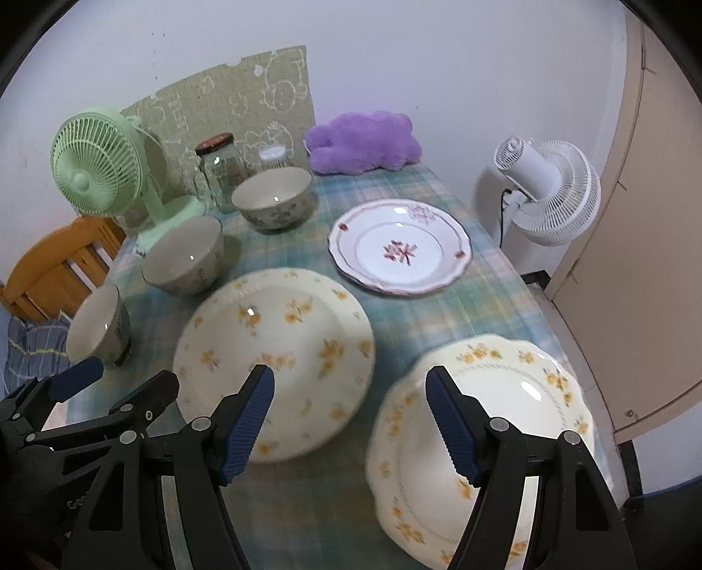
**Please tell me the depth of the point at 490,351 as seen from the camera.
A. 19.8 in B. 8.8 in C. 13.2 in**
B. 8.8 in

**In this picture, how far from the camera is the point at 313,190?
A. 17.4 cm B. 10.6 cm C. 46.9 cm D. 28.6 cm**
C. 46.9 cm

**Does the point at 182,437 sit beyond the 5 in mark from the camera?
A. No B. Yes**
A. No

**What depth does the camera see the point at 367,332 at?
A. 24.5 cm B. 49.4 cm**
A. 24.5 cm

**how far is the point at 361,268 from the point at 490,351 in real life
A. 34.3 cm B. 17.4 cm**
B. 17.4 cm

